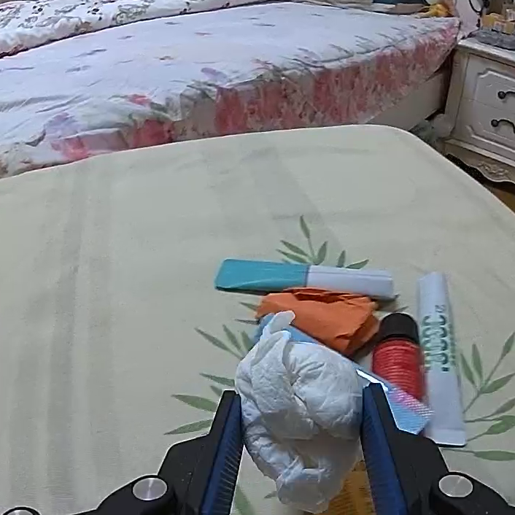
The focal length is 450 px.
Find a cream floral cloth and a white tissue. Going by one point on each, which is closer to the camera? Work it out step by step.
Cream floral cloth: pixel (17, 341), depth ≈ 19.9 cm
White tissue: pixel (300, 389), depth ≈ 10.8 cm
Compare the depths: 10.8 < 19.9
Answer: white tissue
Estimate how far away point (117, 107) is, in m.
0.486
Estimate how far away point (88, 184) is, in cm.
31.3
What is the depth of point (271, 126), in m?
0.734
